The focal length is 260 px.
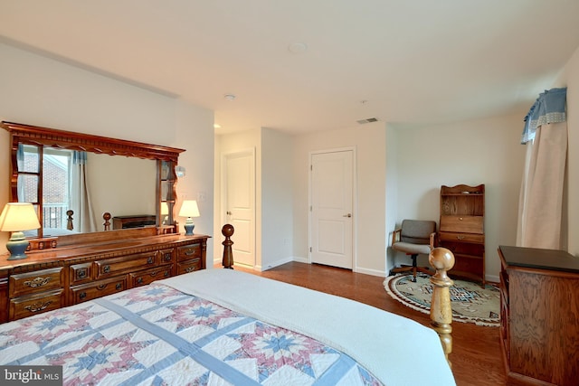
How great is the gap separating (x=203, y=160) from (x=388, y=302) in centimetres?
290

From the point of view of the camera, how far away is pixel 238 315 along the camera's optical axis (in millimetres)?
1218

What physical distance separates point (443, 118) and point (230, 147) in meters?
3.54

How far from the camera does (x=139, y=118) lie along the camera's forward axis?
2816 mm

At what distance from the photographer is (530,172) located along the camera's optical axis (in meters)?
2.62

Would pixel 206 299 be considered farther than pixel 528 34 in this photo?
No

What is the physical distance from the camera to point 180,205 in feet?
10.4

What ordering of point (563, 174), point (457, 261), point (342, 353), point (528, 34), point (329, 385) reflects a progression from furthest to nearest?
point (457, 261), point (563, 174), point (528, 34), point (342, 353), point (329, 385)

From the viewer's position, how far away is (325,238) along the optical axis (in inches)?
187

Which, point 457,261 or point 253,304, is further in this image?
point 457,261

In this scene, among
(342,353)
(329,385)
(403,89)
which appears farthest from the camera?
(403,89)

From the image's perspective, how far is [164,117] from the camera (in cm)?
303

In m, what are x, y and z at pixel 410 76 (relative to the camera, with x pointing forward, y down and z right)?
(2.52, -1.12, 1.16)

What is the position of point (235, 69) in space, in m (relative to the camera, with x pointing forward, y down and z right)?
(2.37, -1.12, -0.49)

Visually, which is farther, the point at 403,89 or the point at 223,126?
the point at 223,126

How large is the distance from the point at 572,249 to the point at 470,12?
6.45 ft

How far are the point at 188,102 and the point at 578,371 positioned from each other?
406 cm

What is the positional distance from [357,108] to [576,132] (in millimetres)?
2047

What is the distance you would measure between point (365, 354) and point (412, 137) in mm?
4372

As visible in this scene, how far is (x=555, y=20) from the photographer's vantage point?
1727 mm

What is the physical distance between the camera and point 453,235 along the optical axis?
12.6ft

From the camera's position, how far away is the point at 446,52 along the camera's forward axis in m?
2.11

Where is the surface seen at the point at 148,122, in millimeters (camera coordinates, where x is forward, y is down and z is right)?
(2893, -779, -1553)
